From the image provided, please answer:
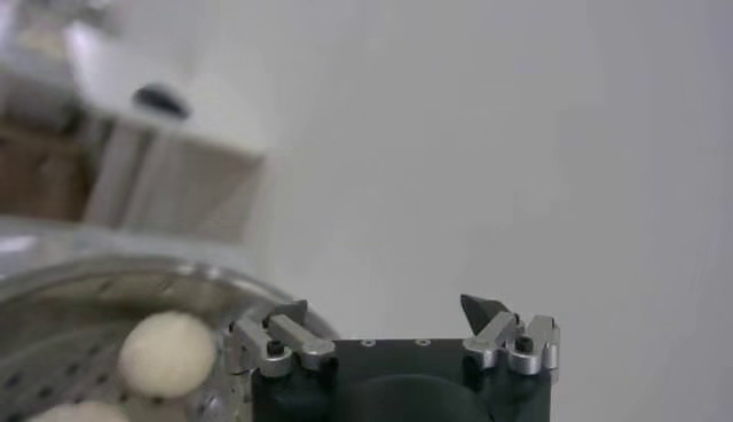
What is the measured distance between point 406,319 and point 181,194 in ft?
2.889

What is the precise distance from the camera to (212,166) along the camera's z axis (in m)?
1.044

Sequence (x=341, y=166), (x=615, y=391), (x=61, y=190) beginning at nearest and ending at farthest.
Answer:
(x=615, y=391), (x=341, y=166), (x=61, y=190)

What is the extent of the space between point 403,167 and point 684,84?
365mm

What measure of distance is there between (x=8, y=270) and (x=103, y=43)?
2.232ft

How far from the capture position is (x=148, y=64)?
103.5 centimetres

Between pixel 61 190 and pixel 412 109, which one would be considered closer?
pixel 412 109

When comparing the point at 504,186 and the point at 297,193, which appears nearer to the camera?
the point at 504,186

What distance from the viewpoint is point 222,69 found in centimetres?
104.8

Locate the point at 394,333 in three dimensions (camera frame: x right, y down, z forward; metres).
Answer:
(0.040, 0.185, 0.606)

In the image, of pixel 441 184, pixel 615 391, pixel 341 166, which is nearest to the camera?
pixel 615 391

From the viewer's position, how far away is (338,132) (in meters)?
0.733

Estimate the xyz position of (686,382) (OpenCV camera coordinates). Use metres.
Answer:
(0.309, 0.160, 0.364)

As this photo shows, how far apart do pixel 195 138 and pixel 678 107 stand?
77.9cm

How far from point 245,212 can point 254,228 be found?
5.9 centimetres

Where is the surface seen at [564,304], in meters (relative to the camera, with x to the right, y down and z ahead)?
(0.232, 0.103, 0.448)

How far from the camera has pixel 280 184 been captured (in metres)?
0.837

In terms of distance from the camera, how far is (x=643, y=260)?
1.325 ft

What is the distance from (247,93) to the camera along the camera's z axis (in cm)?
95.4

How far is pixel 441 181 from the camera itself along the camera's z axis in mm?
577

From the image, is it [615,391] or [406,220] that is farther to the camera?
[406,220]

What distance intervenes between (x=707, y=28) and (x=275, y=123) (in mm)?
741

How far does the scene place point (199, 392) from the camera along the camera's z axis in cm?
33.1
